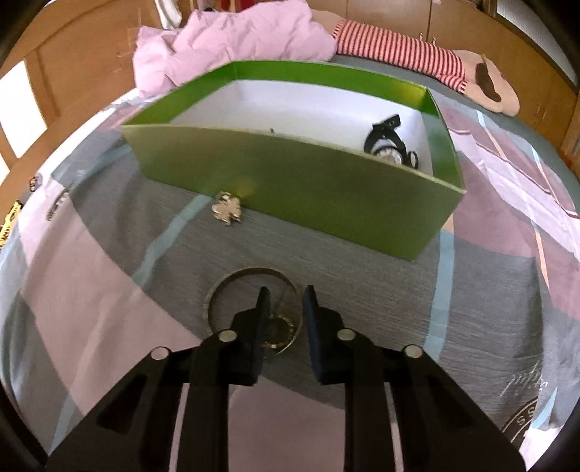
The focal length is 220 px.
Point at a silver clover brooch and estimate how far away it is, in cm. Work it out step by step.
Position in the image: (228, 210)
Opposite edges: (221, 221), (234, 196)
Size in pixels = sqrt((234 - 221)^2 + (221 - 196)^2) = 28 px
Actual size: about 2.2 cm
Depth = focal length * actual size / size in pixels = 220 * 2.2 / 28 = 17.3 cm
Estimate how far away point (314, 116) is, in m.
0.26
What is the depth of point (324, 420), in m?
0.09
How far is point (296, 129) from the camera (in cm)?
23.8
